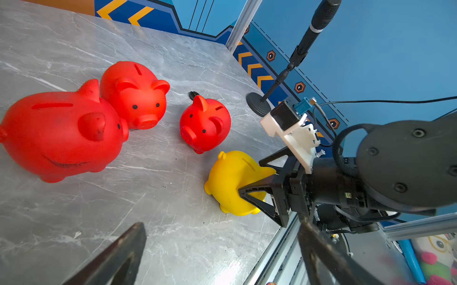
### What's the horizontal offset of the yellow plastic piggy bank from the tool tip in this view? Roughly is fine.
2 cm to the right

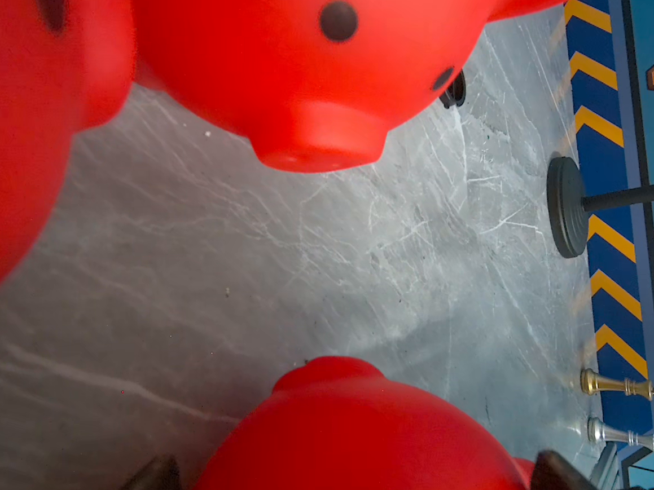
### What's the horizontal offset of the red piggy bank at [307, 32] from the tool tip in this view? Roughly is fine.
1 cm to the left

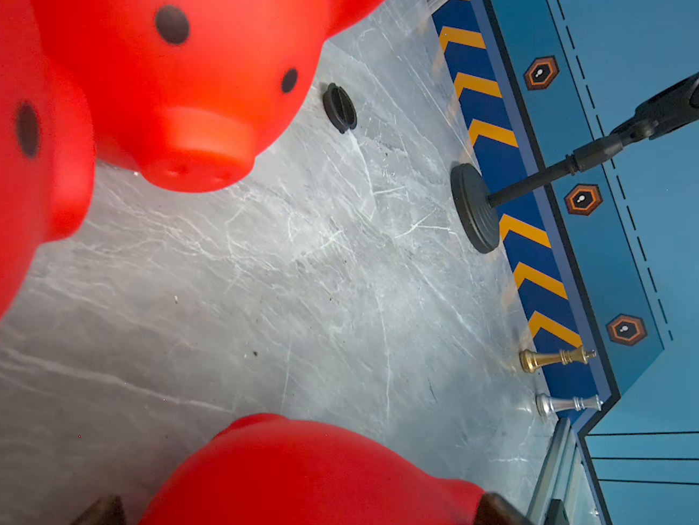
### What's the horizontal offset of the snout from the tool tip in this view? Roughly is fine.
3 cm to the left

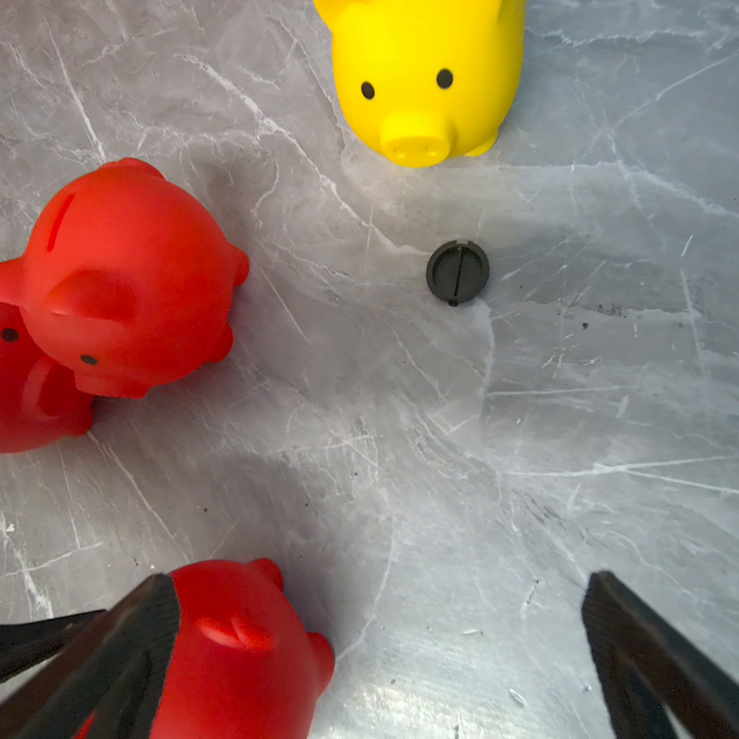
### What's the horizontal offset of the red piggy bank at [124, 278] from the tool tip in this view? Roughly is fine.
13 cm to the left

